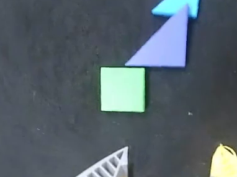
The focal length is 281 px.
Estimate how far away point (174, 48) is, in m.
0.219
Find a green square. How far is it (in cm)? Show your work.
Location: (123, 90)
Opposite edges: (100, 89), (145, 89)
Size in the image = 145 - 100 = 45 px
Physical size ≈ 3.6 cm
Depth = focal length · physical size / size in the image = 281 · 3.6 / 45 = 22.5 cm
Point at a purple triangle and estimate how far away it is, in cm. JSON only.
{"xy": [165, 46], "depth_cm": 21.9}
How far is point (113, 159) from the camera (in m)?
0.117
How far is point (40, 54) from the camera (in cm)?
23.5
